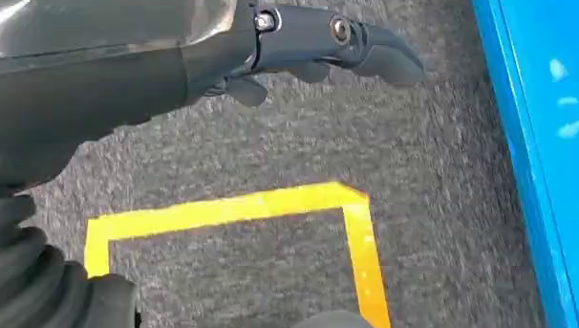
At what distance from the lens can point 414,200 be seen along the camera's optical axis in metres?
0.419

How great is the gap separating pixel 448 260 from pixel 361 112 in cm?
18.0

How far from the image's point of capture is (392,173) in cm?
42.4

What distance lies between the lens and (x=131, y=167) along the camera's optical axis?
441mm

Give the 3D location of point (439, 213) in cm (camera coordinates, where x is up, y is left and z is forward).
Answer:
(-5.2, -15.7, 41.5)

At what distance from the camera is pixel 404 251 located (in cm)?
41.1

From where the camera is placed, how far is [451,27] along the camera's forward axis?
44.7cm

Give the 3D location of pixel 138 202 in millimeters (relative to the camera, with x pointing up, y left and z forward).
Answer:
(-40, 155, 435)

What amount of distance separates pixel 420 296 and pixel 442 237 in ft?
0.212

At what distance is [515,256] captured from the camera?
1.321 ft

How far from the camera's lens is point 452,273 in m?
0.404

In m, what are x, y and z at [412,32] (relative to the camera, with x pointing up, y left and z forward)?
(0.147, -0.137, 0.450)

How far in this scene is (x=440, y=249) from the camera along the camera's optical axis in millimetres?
408

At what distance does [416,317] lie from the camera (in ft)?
1.309

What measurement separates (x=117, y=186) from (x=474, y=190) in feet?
1.221

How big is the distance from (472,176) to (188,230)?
0.990 feet

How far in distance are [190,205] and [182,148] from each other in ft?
0.196

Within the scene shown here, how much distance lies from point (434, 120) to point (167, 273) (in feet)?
1.050
